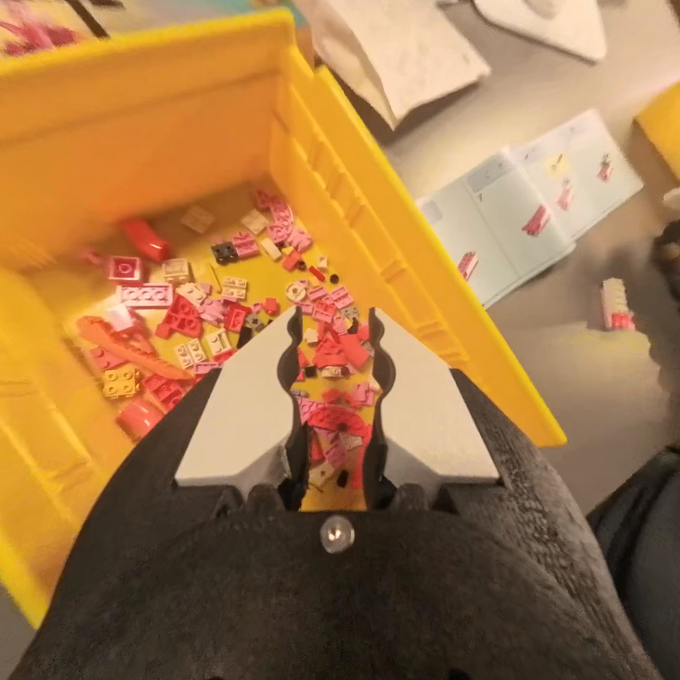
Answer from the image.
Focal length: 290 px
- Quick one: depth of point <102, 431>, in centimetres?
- Roughly 16.1 centimetres.
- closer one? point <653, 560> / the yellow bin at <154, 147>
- The yellow bin at <154, 147>.
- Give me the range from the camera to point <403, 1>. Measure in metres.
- Roughly 0.266 metres.
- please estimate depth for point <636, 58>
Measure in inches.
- Roughly 17.1 inches.
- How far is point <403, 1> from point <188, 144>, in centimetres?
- Roughly 26.3 centimetres.
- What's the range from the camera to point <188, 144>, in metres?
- Roughly 0.177 metres.
